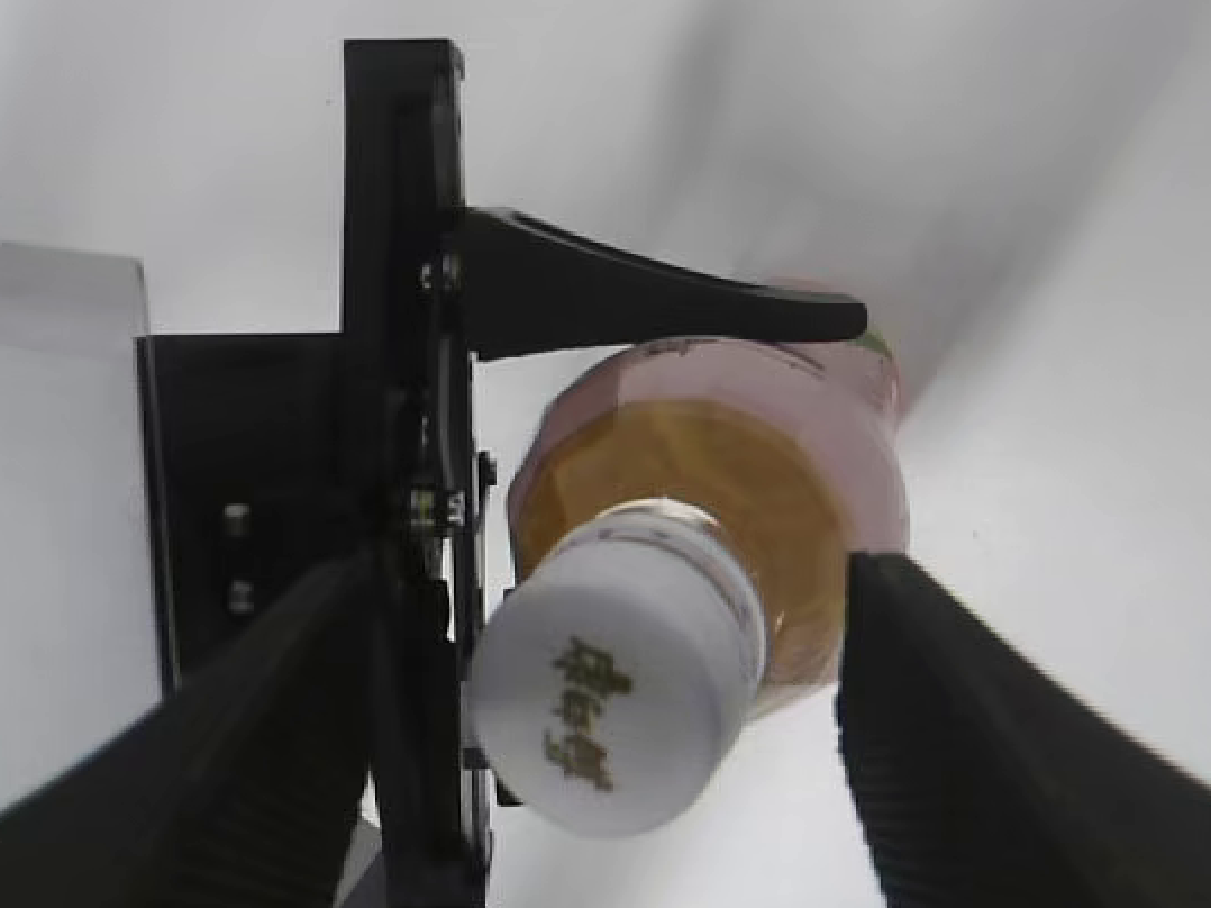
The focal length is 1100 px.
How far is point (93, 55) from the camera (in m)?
0.416
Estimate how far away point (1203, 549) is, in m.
0.296
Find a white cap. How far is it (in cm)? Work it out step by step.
Location: (616, 673)
Opposite edges: (513, 791), (734, 560)
Span in pixels = √((734 − 513)² + (791 − 560)²) = 320 px
Real span ≈ 3.3 cm
Depth = focal length × real span / span in pixels = 1100 × 3.3 / 320 = 11.3 cm
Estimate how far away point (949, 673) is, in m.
0.091
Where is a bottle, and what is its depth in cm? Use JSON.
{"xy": [695, 493], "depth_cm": 14.5}
